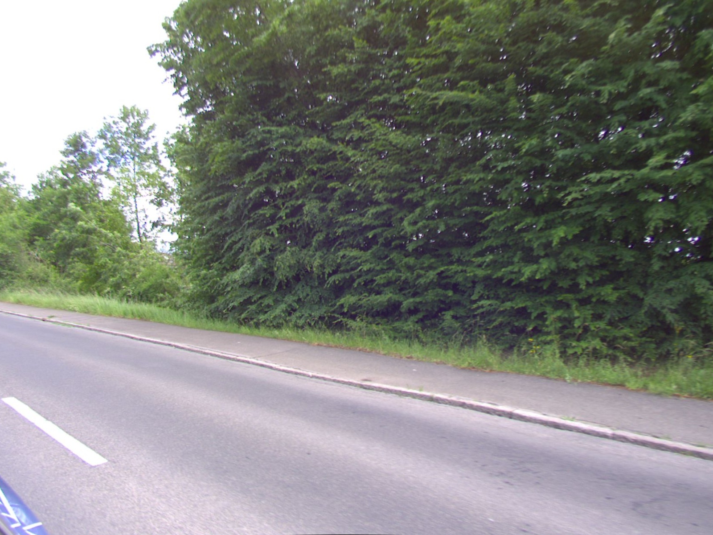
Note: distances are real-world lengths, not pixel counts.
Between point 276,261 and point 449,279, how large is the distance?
5834mm

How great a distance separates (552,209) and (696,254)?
2.46 metres

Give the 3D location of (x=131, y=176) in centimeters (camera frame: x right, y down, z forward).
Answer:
(-1278, -501, 2501)

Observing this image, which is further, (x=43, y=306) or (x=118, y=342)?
(x=43, y=306)

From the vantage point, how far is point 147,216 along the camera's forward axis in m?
25.8

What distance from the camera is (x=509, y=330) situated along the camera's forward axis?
9345 millimetres

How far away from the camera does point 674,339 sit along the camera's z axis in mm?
7789

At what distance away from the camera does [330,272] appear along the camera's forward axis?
11381mm

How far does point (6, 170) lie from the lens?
1559 inches

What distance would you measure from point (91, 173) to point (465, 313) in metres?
26.2

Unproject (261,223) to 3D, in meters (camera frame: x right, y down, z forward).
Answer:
(-3.10, -1.40, 14.37)

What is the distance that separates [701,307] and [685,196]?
6.03 feet

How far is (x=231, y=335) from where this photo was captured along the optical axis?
11.4 metres

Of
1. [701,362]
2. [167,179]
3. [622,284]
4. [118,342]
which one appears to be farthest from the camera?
[167,179]

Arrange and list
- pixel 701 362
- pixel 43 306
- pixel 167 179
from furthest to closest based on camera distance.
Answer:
pixel 167 179 > pixel 43 306 > pixel 701 362

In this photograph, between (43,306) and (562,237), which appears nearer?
(562,237)

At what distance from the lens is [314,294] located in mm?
12105

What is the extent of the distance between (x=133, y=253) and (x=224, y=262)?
12.6m

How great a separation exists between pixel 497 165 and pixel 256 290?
7.58m

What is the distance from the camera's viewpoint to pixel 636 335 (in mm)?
7552

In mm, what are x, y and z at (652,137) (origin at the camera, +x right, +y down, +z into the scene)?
(4398, -1870, 6685)

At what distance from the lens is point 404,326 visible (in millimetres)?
9642

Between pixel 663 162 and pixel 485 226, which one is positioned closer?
pixel 663 162
